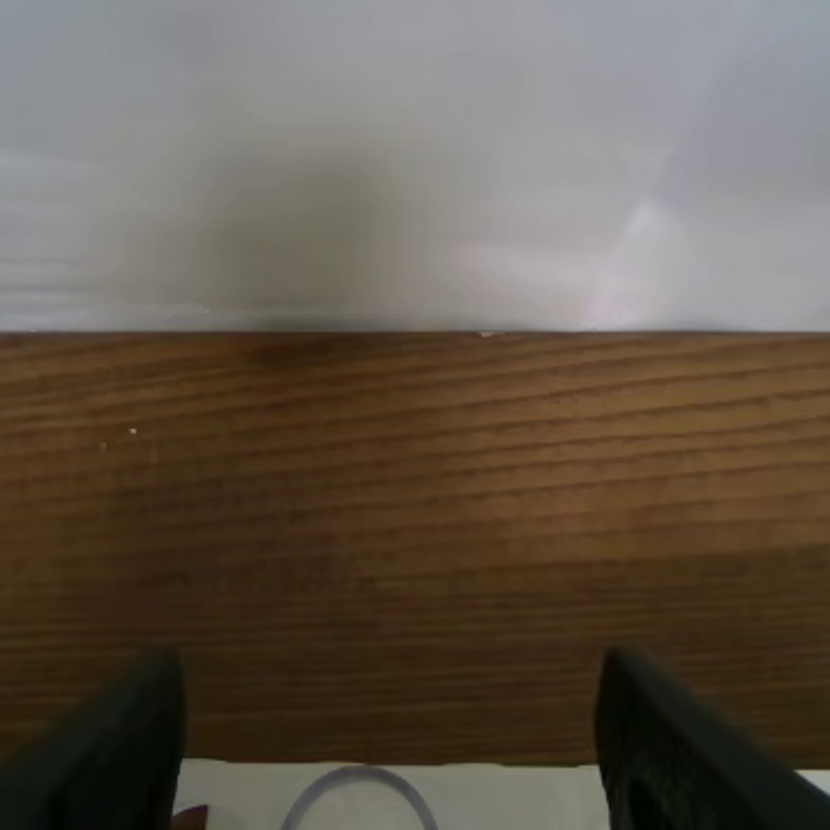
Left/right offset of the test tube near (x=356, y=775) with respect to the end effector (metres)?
It comes to 0.011 m to the left.
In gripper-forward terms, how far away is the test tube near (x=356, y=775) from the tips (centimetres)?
Roughly 5.8 cm.
